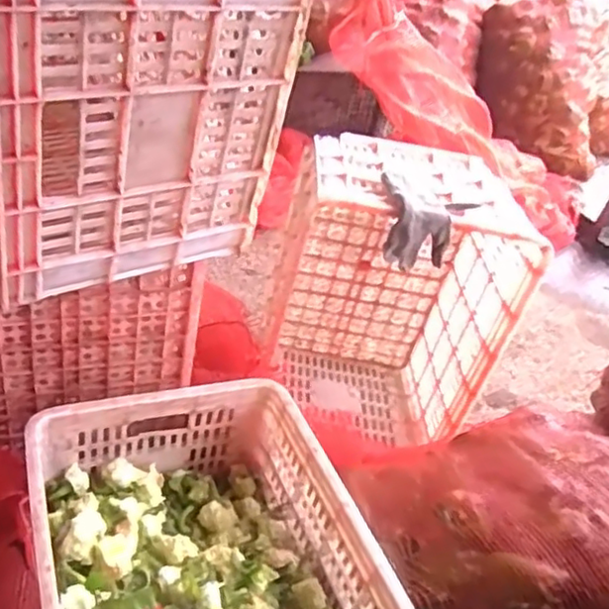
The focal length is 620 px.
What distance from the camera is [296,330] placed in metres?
1.327

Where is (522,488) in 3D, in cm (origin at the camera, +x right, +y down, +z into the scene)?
(26.1, 22.6, 82.0)

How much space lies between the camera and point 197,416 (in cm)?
85.1

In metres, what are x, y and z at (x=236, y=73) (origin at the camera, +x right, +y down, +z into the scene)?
(-0.064, -0.211, 0.561)

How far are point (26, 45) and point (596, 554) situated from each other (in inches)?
30.08

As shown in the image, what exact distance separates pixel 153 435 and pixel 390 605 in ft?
1.215

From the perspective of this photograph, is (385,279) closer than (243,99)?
No

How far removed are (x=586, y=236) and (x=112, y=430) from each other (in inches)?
65.97

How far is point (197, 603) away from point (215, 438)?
0.862 ft

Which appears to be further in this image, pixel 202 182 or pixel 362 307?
pixel 362 307

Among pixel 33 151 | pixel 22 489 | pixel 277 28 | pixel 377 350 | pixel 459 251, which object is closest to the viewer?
pixel 33 151

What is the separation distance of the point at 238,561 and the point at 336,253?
64.1 cm

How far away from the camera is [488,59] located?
226.2 cm

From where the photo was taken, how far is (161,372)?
0.878 m

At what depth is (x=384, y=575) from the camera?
69.9 centimetres

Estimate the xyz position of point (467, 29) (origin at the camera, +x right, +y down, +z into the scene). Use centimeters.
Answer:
(55.1, -95.9, 226.0)

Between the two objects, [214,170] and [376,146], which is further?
[376,146]

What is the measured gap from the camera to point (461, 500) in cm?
80.6

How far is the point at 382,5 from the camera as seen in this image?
6.020 feet

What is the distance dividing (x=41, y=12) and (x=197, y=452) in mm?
654

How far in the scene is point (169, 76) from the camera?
0.509 metres

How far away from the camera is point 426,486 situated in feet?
2.808

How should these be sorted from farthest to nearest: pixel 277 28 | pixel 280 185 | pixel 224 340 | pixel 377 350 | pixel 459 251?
pixel 280 185
pixel 377 350
pixel 459 251
pixel 224 340
pixel 277 28
